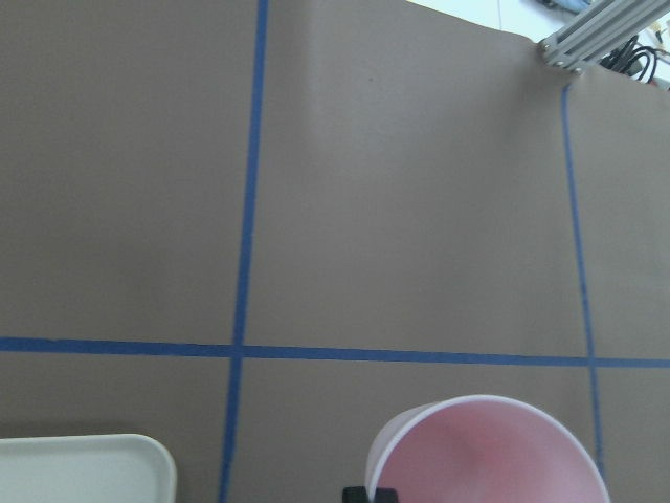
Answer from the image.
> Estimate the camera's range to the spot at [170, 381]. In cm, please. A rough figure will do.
37 cm from the camera.
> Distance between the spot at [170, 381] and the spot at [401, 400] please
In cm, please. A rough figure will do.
Just about 20 cm.
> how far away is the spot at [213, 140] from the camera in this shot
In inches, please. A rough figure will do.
Somewhere near 17 in.
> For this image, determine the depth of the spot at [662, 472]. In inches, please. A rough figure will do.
Estimated at 22 in.
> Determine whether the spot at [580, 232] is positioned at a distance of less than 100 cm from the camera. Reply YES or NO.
YES.
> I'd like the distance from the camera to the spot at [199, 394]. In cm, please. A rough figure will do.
Around 38 cm.
